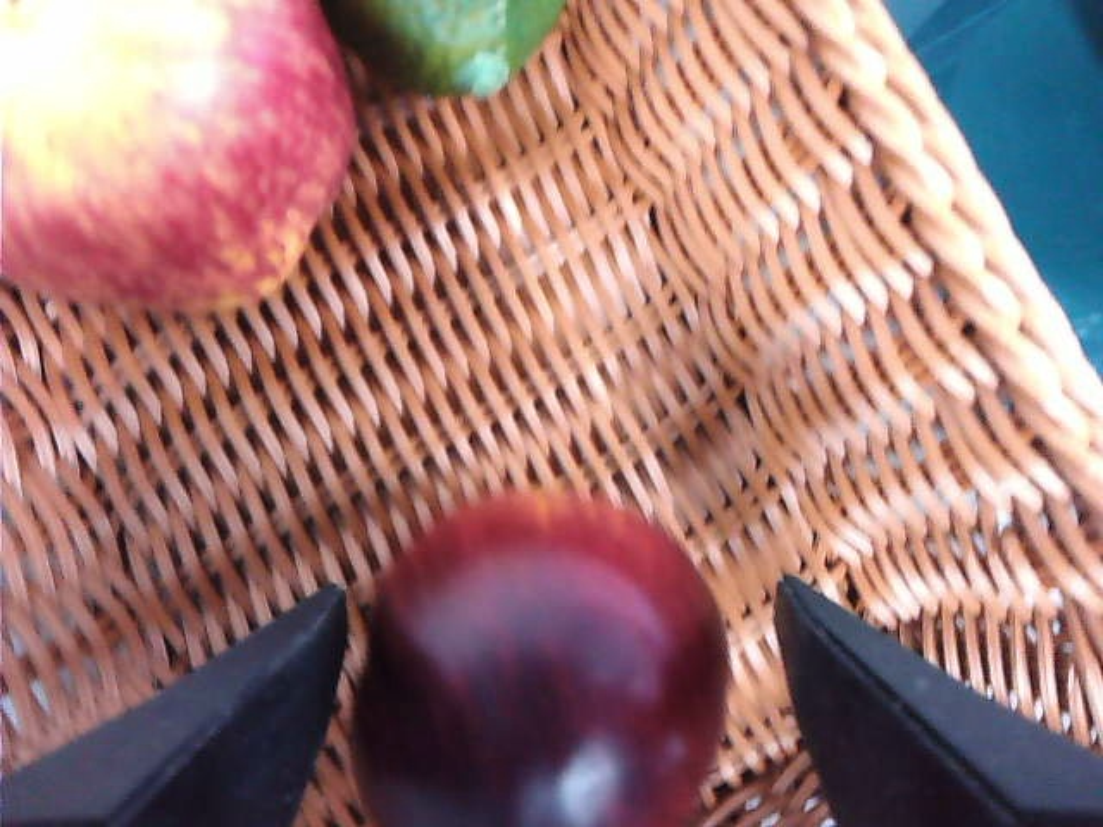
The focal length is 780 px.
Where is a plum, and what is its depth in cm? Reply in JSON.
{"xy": [538, 665], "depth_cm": 10.6}
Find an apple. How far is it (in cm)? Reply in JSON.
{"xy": [164, 147], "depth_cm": 10.8}
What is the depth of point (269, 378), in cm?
16.4
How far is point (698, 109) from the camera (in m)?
0.15
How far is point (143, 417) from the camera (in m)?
0.16
